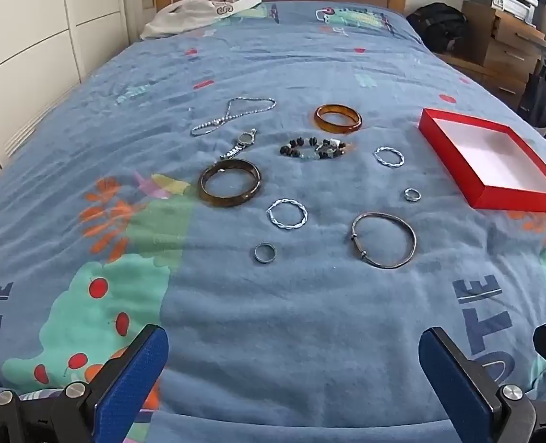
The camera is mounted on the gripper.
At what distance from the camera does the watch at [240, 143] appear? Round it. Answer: approximately 40 cm
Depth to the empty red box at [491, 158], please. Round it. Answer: approximately 39 cm
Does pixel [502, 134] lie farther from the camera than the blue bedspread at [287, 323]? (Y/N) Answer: Y
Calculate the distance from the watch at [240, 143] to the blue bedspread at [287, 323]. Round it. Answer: approximately 26 cm
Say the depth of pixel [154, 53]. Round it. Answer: approximately 87 cm
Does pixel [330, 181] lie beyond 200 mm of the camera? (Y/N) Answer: Y
